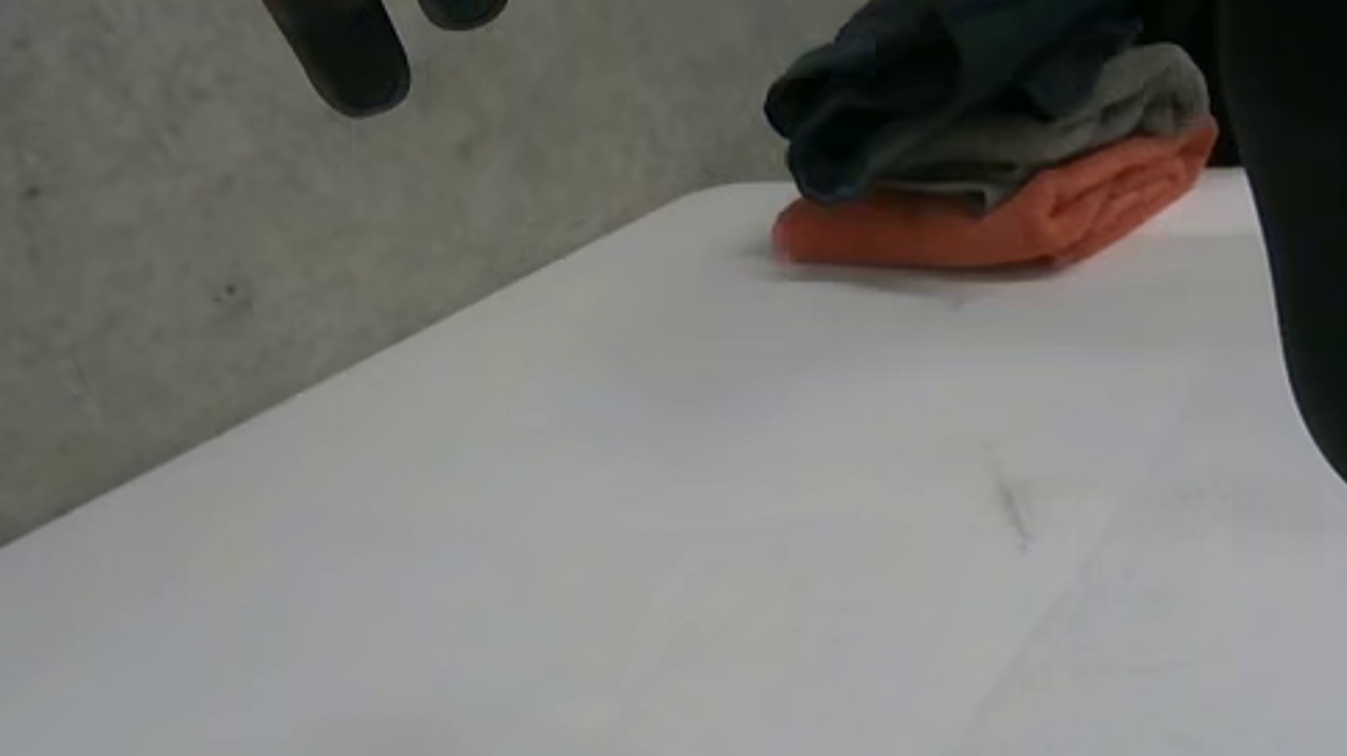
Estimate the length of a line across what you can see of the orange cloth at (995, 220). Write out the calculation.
Actual span ≈ 26.1 cm
Edges: (794, 262), (1196, 179)
Span in the image = √((1196 − 794)² + (262 − 179)²) = 410 px
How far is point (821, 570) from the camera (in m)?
0.400
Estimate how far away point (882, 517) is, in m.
0.423
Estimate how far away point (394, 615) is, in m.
0.430
